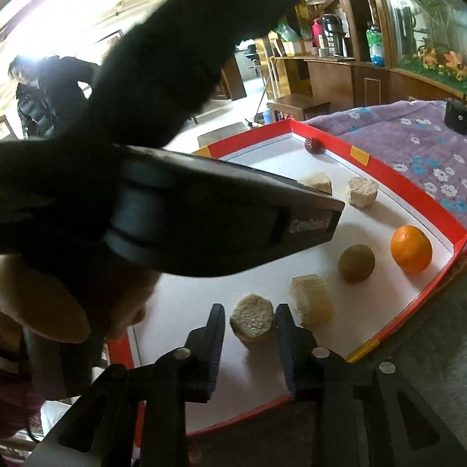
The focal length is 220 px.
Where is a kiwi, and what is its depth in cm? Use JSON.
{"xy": [357, 263], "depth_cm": 12.4}
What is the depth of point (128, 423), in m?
0.047
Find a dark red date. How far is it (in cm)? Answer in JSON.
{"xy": [313, 145], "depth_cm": 22.7}
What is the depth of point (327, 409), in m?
0.048
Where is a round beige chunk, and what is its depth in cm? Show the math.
Position in the image: (252, 320)
Edge pixels: (234, 334), (268, 300)
Apparent size = √((268 − 234)² + (334 − 300)²) = 48 px
Actual size ≈ 2.7 cm
Distance = focal length × actual size ÷ apparent size = 220 × 2.7 ÷ 48 = 12.4 cm
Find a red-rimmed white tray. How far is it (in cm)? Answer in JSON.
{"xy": [424, 212], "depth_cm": 14.2}
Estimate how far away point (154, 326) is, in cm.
14.7
